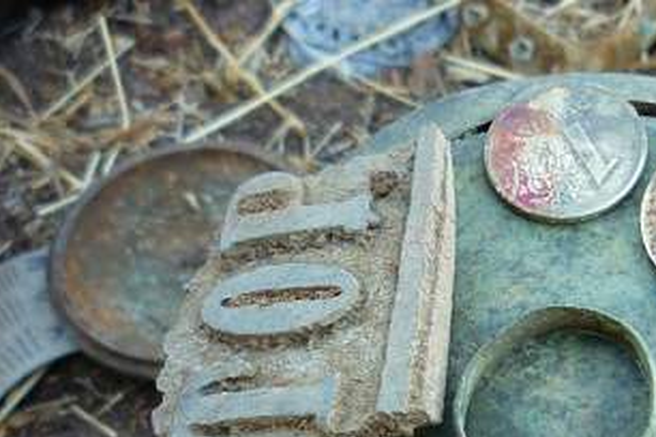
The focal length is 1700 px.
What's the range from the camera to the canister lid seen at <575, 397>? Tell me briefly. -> Estimated at 19.8 cm.
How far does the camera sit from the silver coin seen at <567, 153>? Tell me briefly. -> 21.2 cm, roughly.
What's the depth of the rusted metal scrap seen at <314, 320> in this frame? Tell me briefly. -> I'd estimate 20.1 cm.
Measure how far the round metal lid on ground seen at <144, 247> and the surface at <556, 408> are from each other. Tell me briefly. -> approx 14.6 cm
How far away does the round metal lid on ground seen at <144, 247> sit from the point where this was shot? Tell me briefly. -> 32.0 cm, roughly.
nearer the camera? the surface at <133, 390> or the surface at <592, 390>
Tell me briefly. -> The surface at <592, 390>, it seems.
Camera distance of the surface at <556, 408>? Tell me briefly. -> Its depth is about 19.7 cm.
